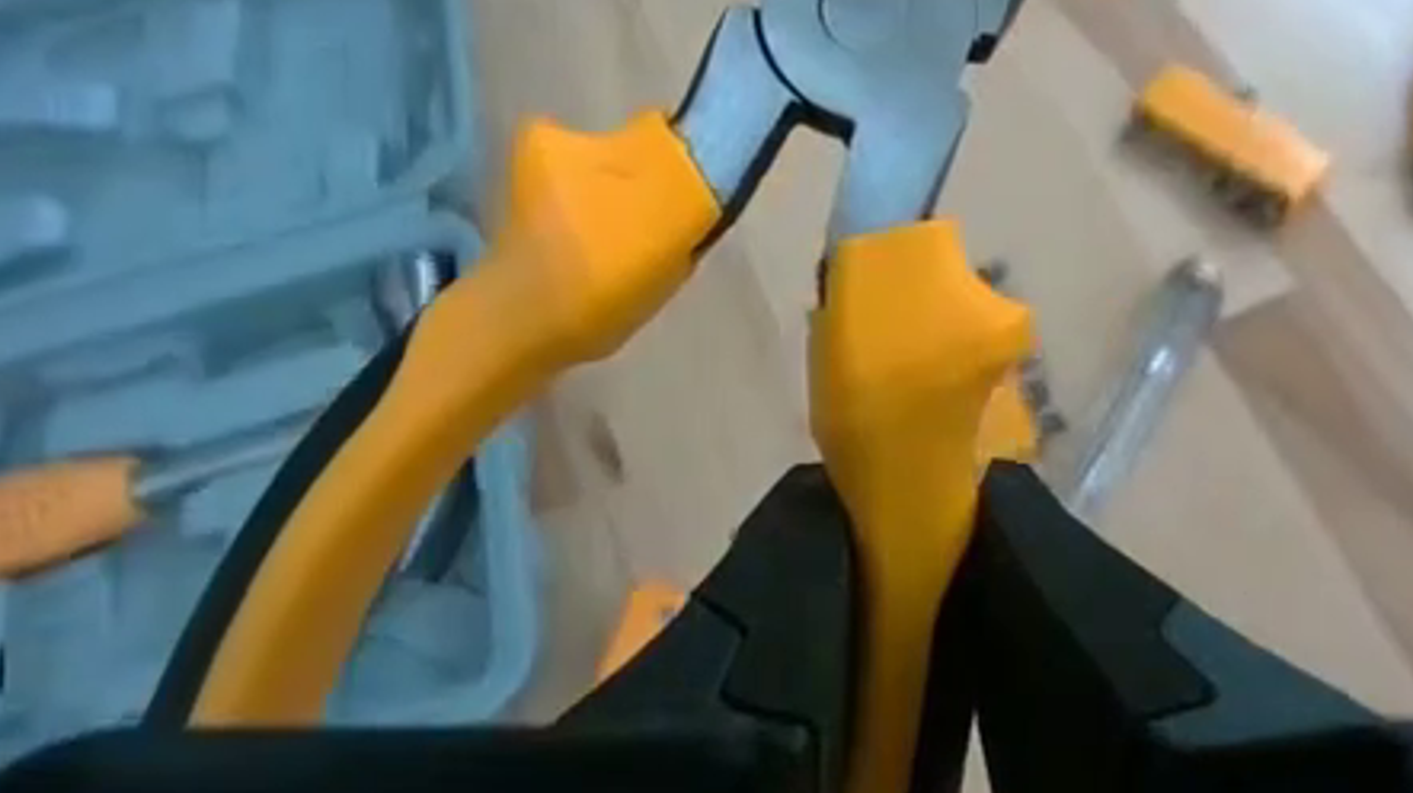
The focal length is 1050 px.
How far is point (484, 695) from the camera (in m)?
0.204
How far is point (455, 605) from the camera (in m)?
0.222
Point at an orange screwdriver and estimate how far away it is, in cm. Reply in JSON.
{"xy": [39, 513], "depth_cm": 23.5}
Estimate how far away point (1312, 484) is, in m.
0.229
